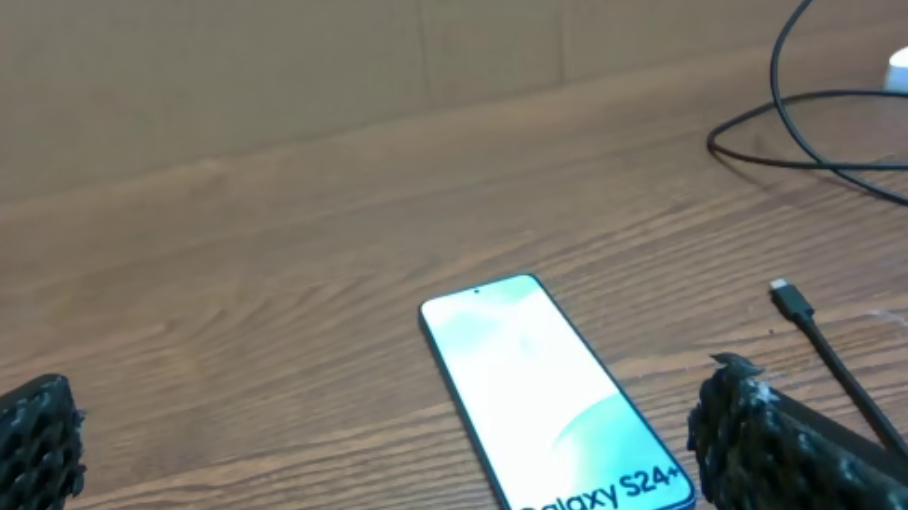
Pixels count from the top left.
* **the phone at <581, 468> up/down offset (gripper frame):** 14.3 cm down
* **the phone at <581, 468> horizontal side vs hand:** right
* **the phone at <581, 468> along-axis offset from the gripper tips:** 10.6 cm
